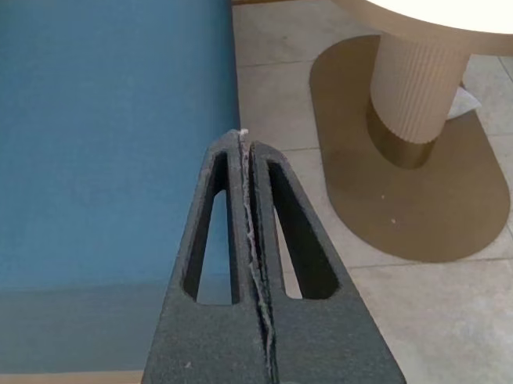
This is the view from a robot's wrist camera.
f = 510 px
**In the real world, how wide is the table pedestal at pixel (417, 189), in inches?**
Around 16.3 in, I'd say.

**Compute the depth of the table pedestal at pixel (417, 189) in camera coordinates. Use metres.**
The camera is 1.157 m from the table pedestal at pixel (417, 189).

